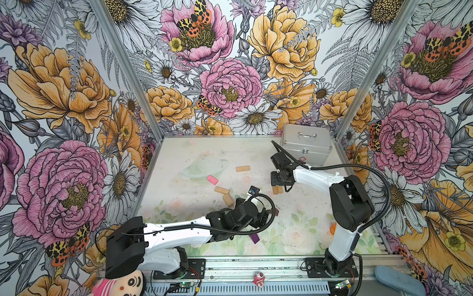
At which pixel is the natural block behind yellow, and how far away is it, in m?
(241, 168), 1.059 m
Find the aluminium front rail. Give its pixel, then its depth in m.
(312, 273), 0.741 m
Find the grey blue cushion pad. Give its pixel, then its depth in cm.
(394, 278), 71.0 cm
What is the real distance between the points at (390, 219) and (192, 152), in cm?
107.7
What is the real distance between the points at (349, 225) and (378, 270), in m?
0.433
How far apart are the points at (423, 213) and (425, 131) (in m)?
0.304
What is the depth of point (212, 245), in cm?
81.3
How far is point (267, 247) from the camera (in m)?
0.810
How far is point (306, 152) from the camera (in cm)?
100.8
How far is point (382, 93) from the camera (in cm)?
89.5
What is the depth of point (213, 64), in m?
0.918
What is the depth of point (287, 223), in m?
0.879
